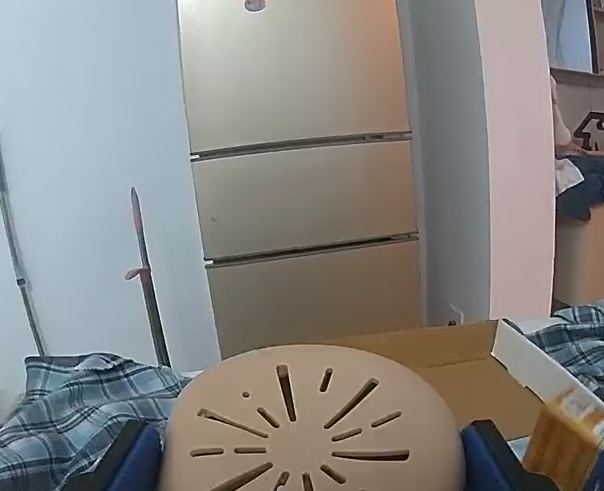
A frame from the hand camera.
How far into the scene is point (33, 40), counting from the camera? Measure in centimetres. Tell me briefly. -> Point (33, 40) has a depth from the camera of 138.7 centimetres.
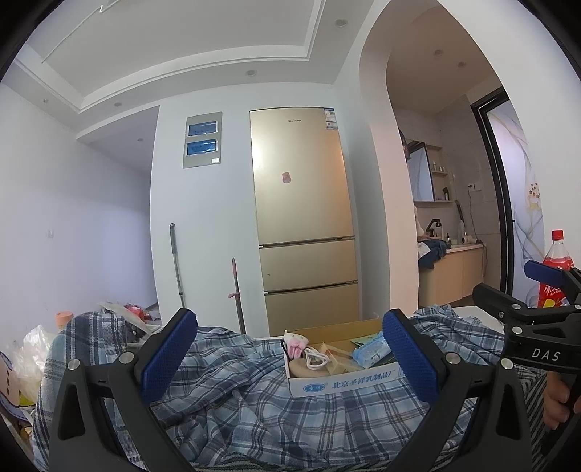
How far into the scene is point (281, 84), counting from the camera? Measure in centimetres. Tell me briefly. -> Point (281, 84) has a depth from the camera of 168.3 centimetres.
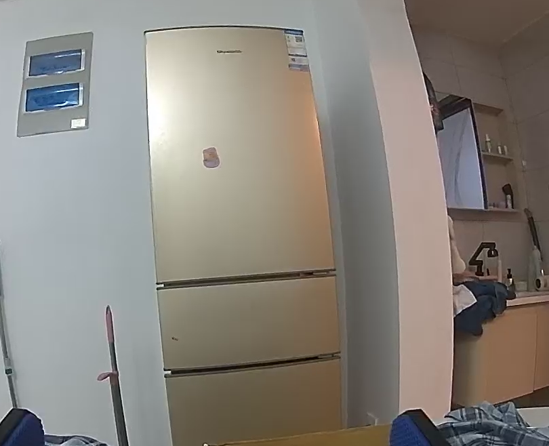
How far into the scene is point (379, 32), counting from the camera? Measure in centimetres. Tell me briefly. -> Point (379, 32) has a depth from the camera of 148.5 centimetres.
